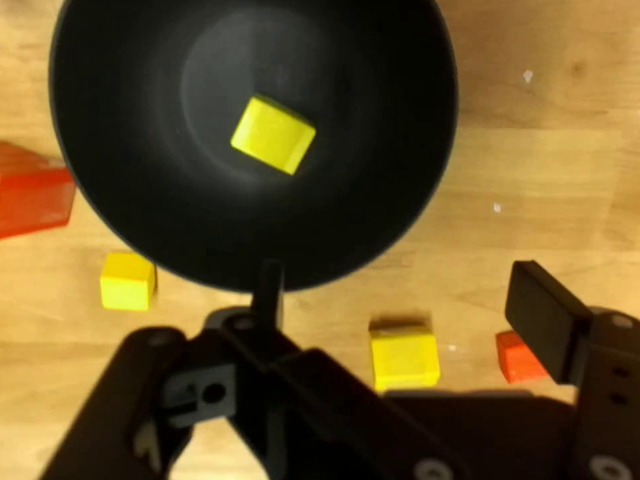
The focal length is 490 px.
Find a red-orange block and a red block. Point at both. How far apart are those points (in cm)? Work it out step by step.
Red-orange block: at (521, 367), depth ≈ 32.8 cm
Red block: at (33, 185), depth ≈ 25.9 cm
Offset across the image ≈ 30.9 cm
Depth offset = 32.8 - 25.9 = 6.9 cm
Distance = √(offset across the image² + depth offset²) = √(30.9² + 6.9²) = 31.7 cm
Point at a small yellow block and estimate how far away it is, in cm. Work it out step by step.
Location: (127, 282)
Edges: (101, 281), (155, 281)
Size in pixels = 155 - 101 = 54 px
Actual size ≈ 3.1 cm
Distance = focal length × actual size / size in pixels = 490 × 3.1 / 54 = 28.1 cm
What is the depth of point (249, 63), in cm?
25.5
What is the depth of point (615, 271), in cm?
31.7
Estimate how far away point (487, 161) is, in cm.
28.4
